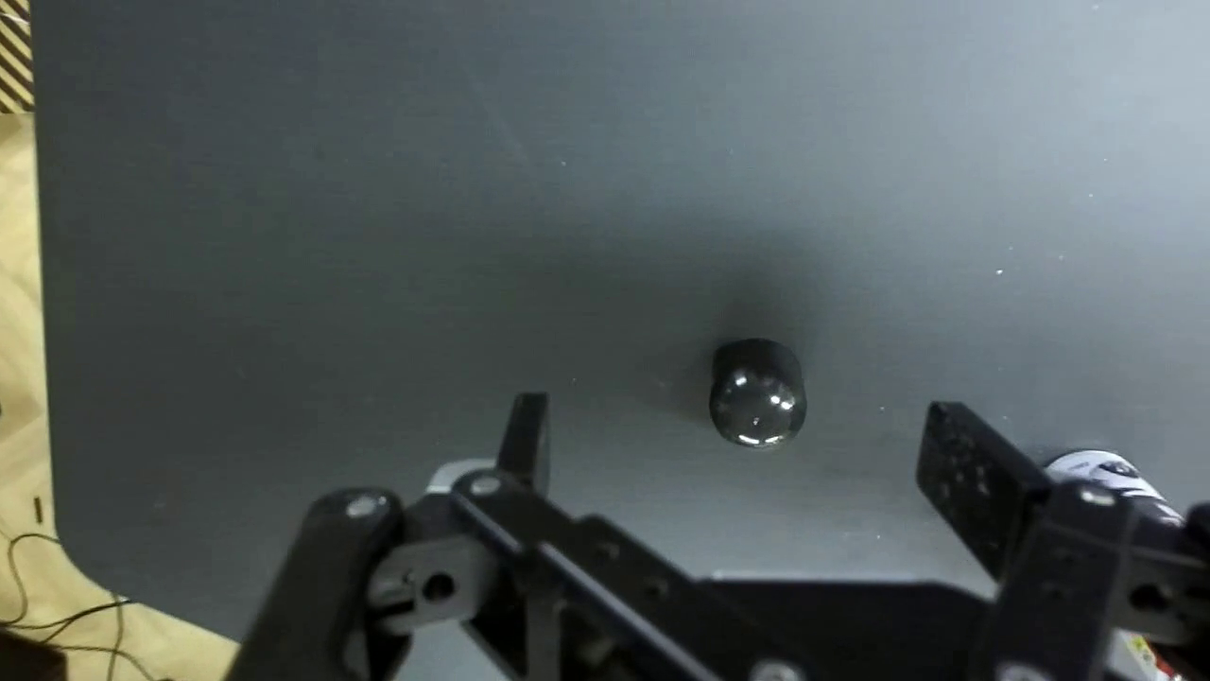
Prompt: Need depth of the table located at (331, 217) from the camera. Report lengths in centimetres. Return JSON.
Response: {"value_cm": 42.5}

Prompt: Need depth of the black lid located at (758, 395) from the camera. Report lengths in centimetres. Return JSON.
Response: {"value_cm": 35.8}

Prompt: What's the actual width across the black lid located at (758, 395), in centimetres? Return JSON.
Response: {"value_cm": 4.9}

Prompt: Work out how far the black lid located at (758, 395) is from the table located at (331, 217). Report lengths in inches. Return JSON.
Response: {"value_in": 10.9}

